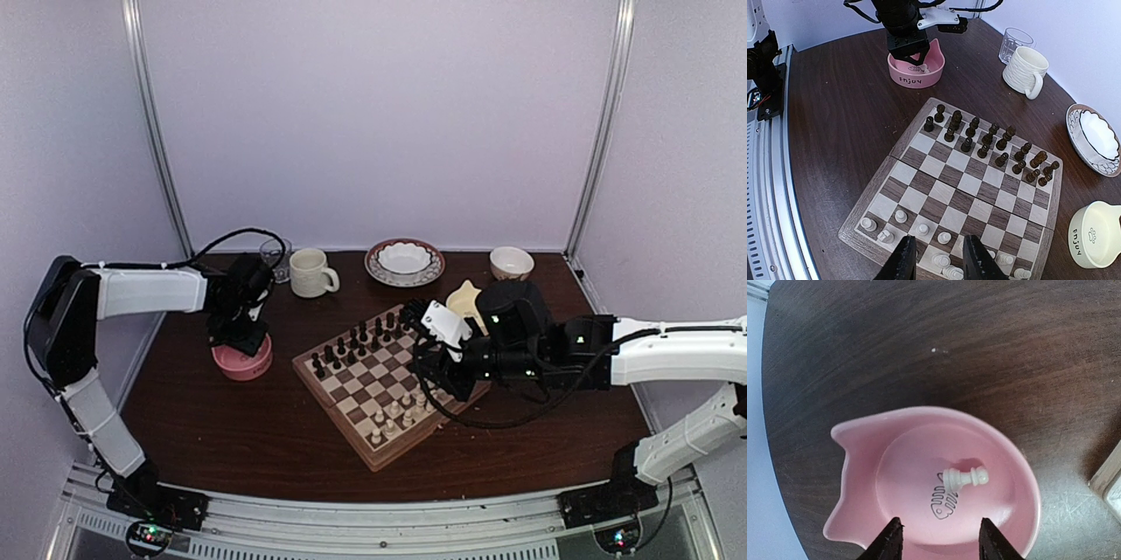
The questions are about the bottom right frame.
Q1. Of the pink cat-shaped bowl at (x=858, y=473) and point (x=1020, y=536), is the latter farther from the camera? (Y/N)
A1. N

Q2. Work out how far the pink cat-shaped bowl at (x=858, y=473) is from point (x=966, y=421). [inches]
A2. Around 3.3 inches

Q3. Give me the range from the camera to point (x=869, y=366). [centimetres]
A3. Around 15.5 centimetres

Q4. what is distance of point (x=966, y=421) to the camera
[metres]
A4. Around 0.099 metres

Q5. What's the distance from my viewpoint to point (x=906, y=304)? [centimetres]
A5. Around 14.2 centimetres

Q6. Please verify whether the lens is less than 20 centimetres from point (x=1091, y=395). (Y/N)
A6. Y

